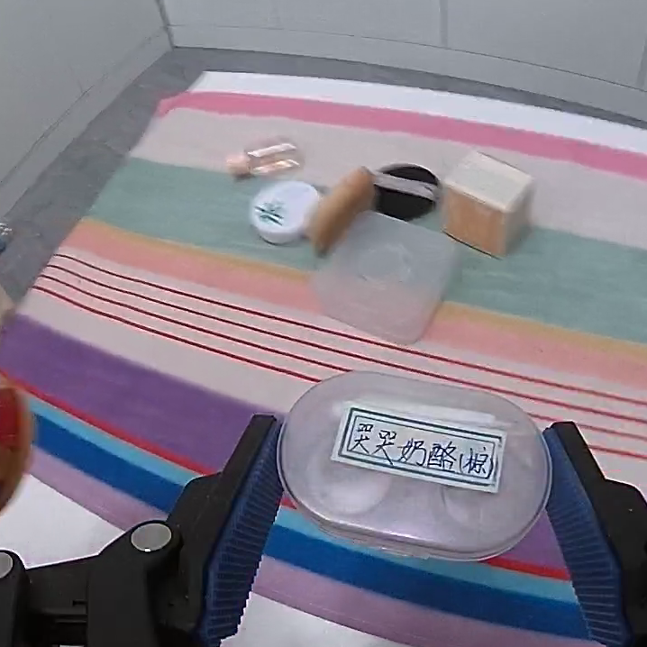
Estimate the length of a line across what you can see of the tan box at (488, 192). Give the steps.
Real size: about 6.3 cm
Endpoints: (467, 244), (502, 162)
Apparent size = sqrt((502 - 467)^2 + (244 - 162)^2) = 89 px
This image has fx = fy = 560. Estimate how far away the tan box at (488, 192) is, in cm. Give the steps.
Depth = focal length * real size / apparent size = 560 * 6.3 / 89 = 39.6 cm
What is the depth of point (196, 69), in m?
1.405
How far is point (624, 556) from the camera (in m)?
0.072
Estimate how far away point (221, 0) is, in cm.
132.2
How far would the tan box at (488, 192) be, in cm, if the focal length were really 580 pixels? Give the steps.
Depth = focal length * real size / apparent size = 580 * 6.3 / 89 = 41.1 cm
